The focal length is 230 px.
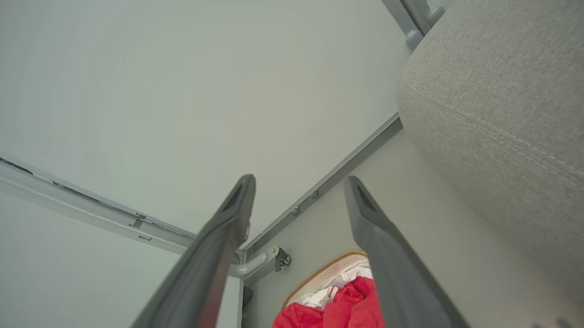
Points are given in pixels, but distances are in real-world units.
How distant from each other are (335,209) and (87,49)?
30.70 inches

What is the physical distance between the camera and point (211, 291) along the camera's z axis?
0.212 feet

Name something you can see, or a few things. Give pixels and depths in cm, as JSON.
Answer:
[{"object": "seat", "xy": [502, 114], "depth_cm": 18.8}, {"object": "clothing", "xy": [337, 310], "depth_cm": 43.4}]

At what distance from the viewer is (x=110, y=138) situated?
0.59 m

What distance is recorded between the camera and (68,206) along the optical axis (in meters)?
0.61

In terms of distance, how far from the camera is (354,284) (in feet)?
1.52

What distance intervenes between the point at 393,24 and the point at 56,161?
98.0 centimetres

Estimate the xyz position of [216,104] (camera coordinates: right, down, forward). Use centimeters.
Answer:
(-19.8, -15.6, 58.5)

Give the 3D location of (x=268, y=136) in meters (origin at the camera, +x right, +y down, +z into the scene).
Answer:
(-0.068, -0.079, 0.655)

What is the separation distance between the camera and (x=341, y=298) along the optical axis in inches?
17.89

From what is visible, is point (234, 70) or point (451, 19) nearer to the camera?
point (451, 19)

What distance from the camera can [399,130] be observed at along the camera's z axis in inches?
28.14

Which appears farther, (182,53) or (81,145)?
(81,145)

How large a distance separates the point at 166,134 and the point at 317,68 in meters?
0.45

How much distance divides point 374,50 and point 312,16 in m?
0.17

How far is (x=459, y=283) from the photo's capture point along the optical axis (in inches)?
15.93

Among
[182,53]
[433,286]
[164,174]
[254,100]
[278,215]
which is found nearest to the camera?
[433,286]

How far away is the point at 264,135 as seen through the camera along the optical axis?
65.2 centimetres
